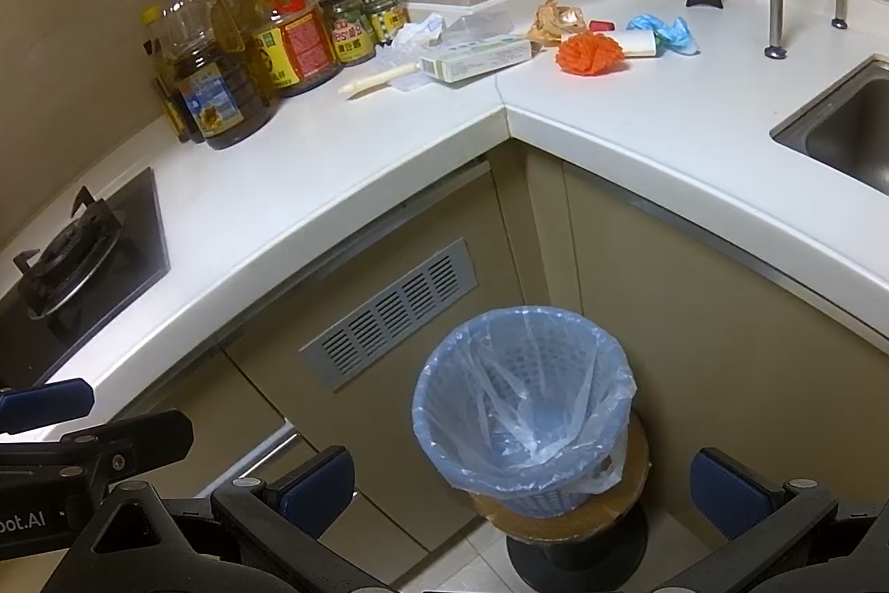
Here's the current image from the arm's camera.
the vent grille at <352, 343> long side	0.225 m
